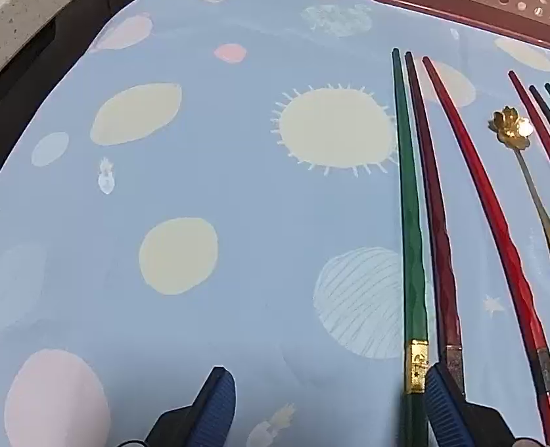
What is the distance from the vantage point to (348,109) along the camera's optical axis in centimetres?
20.9

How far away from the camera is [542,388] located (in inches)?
4.79

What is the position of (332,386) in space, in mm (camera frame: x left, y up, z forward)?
(-19, -55, 128)

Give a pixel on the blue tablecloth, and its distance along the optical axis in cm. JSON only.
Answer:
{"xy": [194, 154], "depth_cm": 18.8}

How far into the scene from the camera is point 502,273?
0.15 metres

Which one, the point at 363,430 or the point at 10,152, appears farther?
the point at 10,152

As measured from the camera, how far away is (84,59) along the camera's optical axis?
0.778ft

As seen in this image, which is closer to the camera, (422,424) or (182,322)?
(422,424)

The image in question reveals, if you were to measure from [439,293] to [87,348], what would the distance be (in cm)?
13.8

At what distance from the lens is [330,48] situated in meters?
0.24

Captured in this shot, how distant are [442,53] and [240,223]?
198 mm

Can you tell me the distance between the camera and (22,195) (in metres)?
0.18

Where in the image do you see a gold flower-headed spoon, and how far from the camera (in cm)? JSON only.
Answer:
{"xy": [536, 194], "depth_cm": 18.1}

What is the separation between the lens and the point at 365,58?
0.24 m

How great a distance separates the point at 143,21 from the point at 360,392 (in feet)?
0.91

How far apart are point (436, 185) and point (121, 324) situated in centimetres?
14.9

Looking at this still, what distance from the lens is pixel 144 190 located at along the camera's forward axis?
6.94 inches

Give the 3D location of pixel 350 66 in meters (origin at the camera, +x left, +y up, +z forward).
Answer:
(-0.044, 0.098, 0.233)

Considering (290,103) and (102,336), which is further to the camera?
(290,103)
